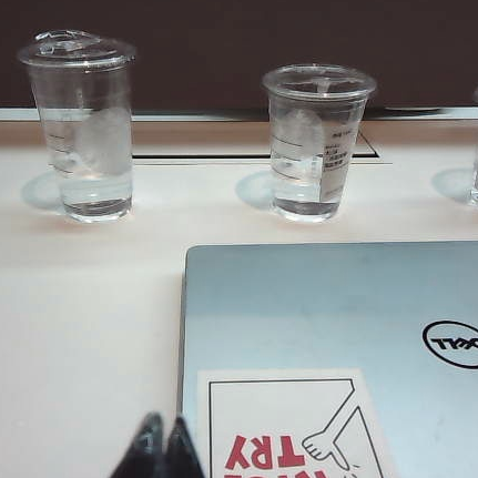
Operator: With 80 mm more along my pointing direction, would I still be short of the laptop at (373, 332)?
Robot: Yes.
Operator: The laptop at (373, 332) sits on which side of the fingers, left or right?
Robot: Right.
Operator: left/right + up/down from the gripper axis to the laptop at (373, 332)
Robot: Right: 105 mm / down: 124 mm.
